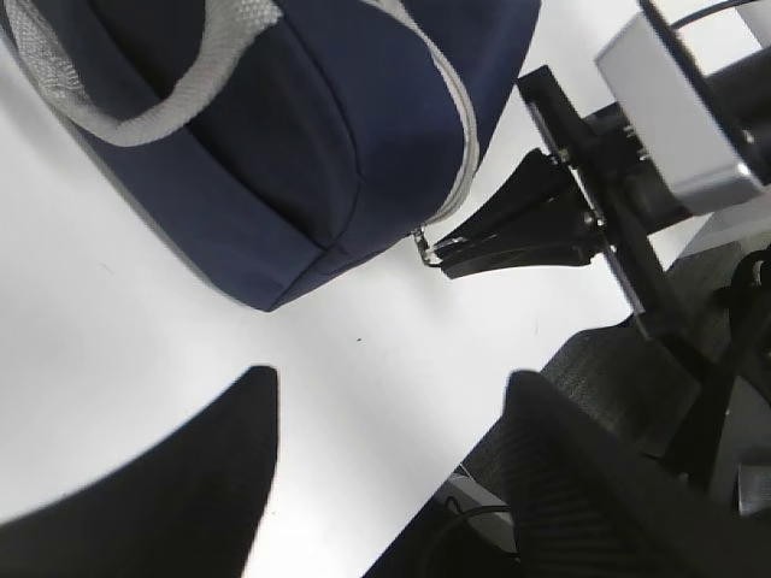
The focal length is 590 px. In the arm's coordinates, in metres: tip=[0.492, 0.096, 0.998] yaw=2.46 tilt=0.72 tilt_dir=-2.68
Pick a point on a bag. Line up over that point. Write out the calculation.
Bag: at (370, 141)
Going straight down, the gripper lands at: (252, 432)
Offset right in the picture ≈ 0.006 m
Offset up in the picture ≈ 0.083 m
Picture right, in the arm's axes = (cos(yaw), sin(yaw)) = (cos(2.46), sin(2.46)) = (-0.777, 0.630)
Picture up, in the arm's axes = (-sin(yaw), cos(yaw)) = (-0.630, -0.777)
Move = offset right · picture right + offset up · picture up = 0.006 · (-0.777, 0.630) + 0.083 · (-0.630, -0.777) = (-0.057, -0.061) m
Goal = tip + move = (0.492, 0.096) + (-0.057, -0.061) = (0.435, 0.035) m
Length of the move = √((-0.057)² + (-0.061)²) = 0.083 m
Lined up to begin with (within 0.02 m)? 0.083 ≥ 0.02, so no
